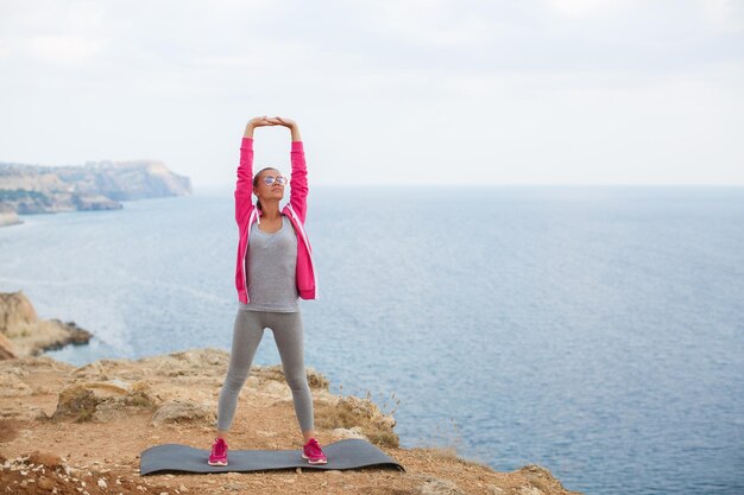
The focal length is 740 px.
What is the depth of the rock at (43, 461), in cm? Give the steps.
Edges: (29, 456), (62, 464)
Actual size ≈ 25.0 cm
Apparent size = √((62 - 29)² + (464 - 456)²) = 34 px
Distance from the camera = focal length · actual size / apparent size = 740 · 25.0 / 34 = 544.1 cm
